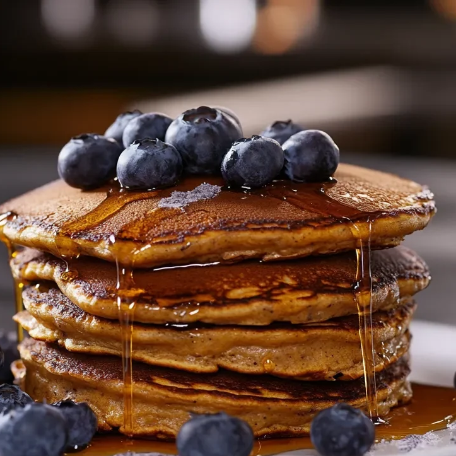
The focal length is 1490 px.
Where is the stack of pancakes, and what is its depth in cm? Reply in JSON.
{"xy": [216, 297], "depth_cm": 34.1}
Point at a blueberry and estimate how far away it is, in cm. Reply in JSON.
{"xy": [29, 435], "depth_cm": 31.6}
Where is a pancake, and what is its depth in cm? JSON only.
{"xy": [217, 219], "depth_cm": 34.1}
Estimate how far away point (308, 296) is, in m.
0.343
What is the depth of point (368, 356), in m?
0.353
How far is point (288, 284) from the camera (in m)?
0.345
